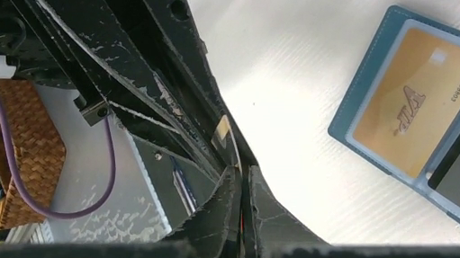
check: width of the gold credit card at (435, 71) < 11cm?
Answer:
yes
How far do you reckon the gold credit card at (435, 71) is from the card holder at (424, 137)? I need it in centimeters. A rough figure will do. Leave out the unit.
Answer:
4
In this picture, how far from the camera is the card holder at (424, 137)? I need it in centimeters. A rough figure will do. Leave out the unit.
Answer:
25
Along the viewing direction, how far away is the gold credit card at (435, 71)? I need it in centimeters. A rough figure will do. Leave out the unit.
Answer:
24
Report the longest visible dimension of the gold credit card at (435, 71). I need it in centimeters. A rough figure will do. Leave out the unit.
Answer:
8
